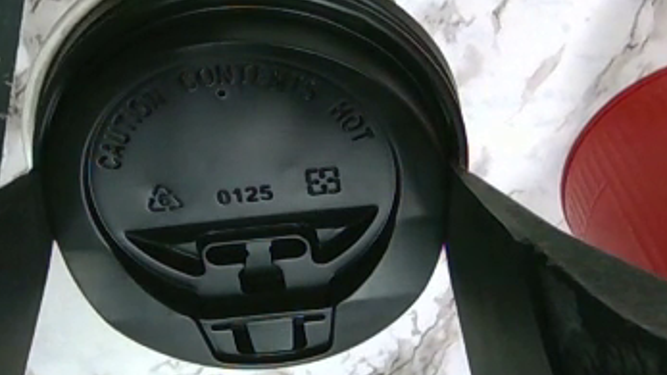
Robot, how far are your fingertips from the black lid located at (248, 131)? No need to be exact. approx. 2 cm
